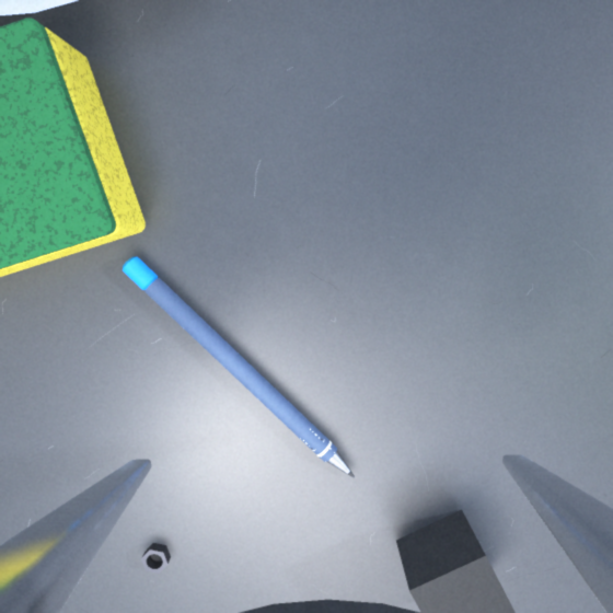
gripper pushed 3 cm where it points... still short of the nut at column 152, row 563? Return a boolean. true
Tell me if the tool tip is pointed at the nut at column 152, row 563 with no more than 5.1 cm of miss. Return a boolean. false
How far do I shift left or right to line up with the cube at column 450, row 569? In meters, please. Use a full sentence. The lateral offset of the cube at column 450, row 569 from the gripper fingertips is 0.045 m right.
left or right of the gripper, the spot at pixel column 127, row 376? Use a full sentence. To center on the spot at pixel column 127, row 376, the arm must translate left.
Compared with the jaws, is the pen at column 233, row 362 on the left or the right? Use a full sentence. In the photo, the pen at column 233, row 362 is found to the left of the gripper.
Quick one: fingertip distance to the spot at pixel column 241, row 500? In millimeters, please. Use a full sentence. The Euclidean distance from the gripper fingertips to the spot at pixel column 241, row 500 is 78 mm.
